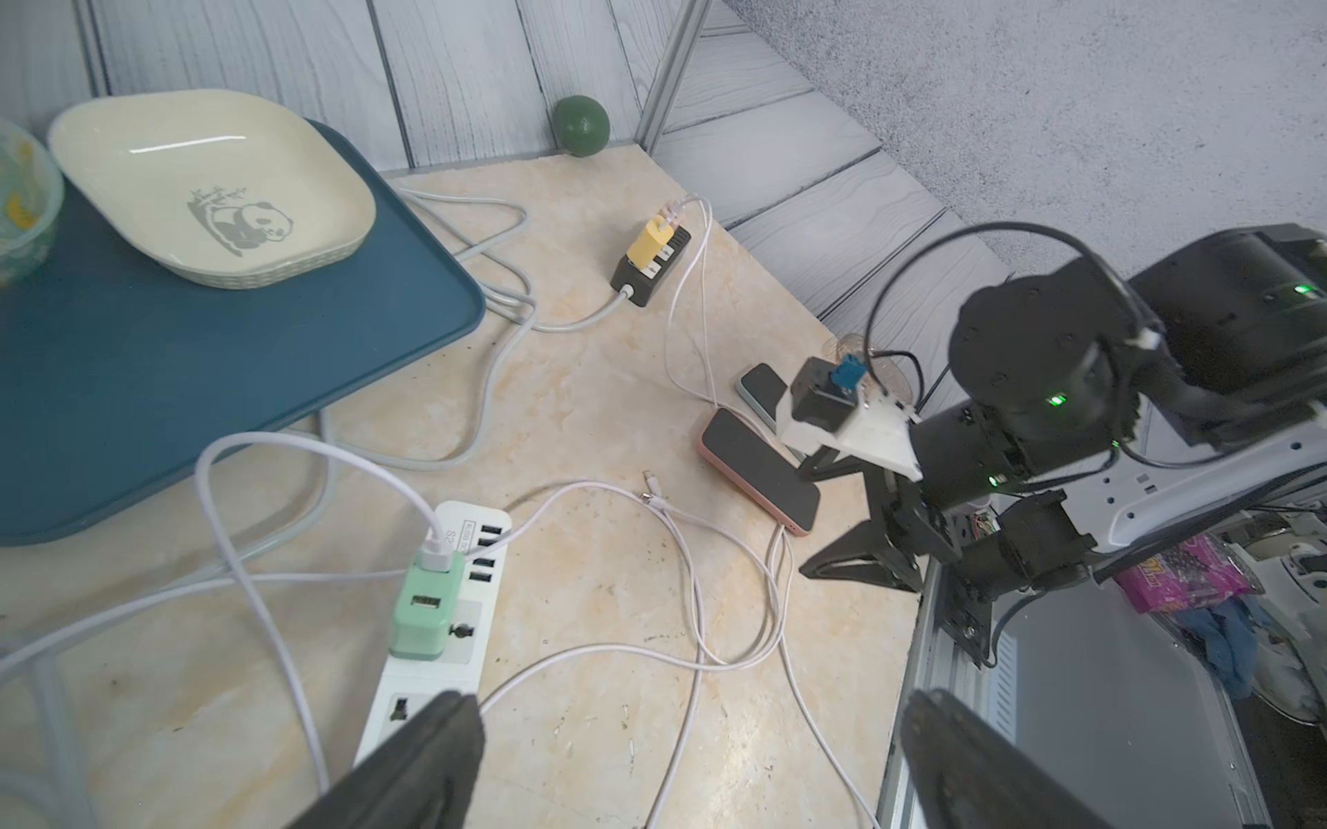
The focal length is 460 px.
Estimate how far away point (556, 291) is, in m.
0.483
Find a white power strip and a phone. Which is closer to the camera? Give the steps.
White power strip: at (412, 680), depth ~ 24.2 cm
Phone: at (748, 461), depth ~ 47.4 cm
Compare the depths: 24.2 < 47.4
Answer: white power strip
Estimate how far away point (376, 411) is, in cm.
33.5
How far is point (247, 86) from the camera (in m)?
0.347
